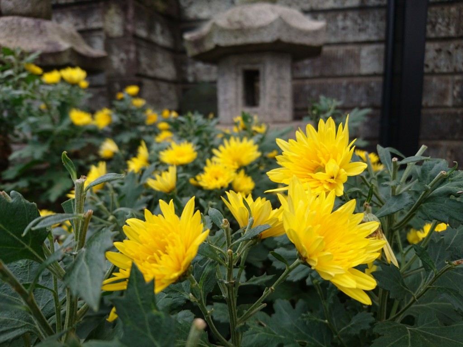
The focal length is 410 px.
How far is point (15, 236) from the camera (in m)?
0.231
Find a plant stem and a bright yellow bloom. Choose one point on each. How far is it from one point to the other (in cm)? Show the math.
Plant stem: at (267, 293), depth ≈ 25.4 cm
Bright yellow bloom: at (331, 238), depth ≈ 24.9 cm
Gap in the image plane ≈ 5.2 cm
Depth gap = 25.4 − 24.9 = 0.5 cm
Distance = √(gap in the image plane² + depth gap²) = √(5.2² + 0.5²) = 5.2 cm
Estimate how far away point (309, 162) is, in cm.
29.5
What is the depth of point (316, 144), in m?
0.292
